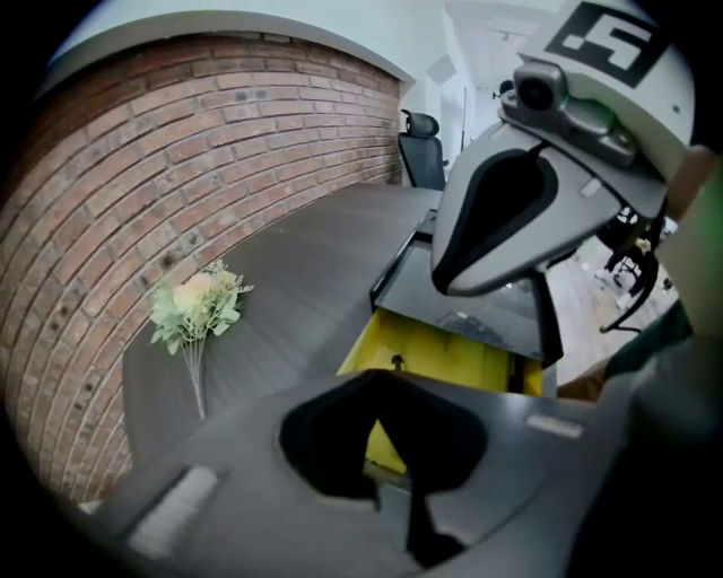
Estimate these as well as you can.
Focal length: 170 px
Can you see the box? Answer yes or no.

Yes

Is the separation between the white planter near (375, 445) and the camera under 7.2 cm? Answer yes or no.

I'd need a view that shows the white planter, and this one doesn't.

